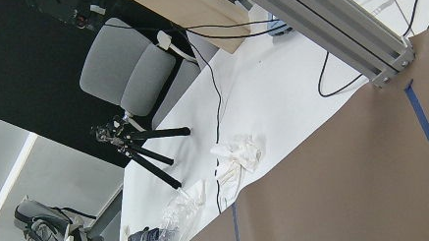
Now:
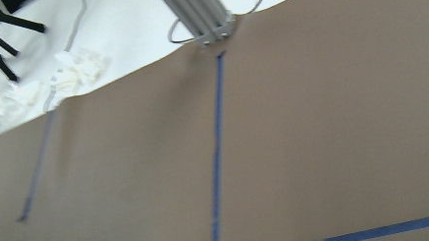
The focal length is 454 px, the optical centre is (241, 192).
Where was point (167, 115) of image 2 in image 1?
[369, 170]
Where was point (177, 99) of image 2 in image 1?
[374, 150]
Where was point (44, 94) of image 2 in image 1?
[211, 190]
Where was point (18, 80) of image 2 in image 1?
[181, 185]
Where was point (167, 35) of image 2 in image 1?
[318, 92]
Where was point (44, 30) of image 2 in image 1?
[190, 131]
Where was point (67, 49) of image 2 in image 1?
[217, 141]
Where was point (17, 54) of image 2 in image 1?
[172, 162]
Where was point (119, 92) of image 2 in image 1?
[300, 164]
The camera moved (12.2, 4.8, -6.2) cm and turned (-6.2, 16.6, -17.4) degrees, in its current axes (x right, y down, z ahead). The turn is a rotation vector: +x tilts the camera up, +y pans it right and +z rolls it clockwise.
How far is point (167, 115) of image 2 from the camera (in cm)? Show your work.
Same point in image 1: (369, 170)
Lens distortion: small
Corrected for the turn = (369, 170) rotated by (6.2, -16.6, 17.4) degrees = (244, 141)
Disparity in x = 244 - 167 = 77 px
Pixels from centre = 244 - 241 = 3 px
Depth = (focal length * move right - pixels from centre * move ahead) / disparity = (454 * 12.2 - 3 * (-6.2)) / 77 = (5538.8 - (-18.6)) / 77 = 5557.4 / 77 = 72.2 cm
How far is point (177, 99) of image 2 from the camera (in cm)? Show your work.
Same point in image 1: (374, 150)
Lens distortion: small
Corrected for the turn = (374, 150) rotated by (6.2, -16.6, 17.4) degrees = (255, 124)
Disparity in x = 255 - 177 = 78 px
Pixels from centre = 255 - 241 = 14 px
Depth = (focal length * move right - pixels from centre * move ahead) / disparity = (454 * 12.2 - 14 * (-6.2)) / 78 = (5538.8 - (-86.8)) / 78 = 5625.6 / 78 = 72.1 cm
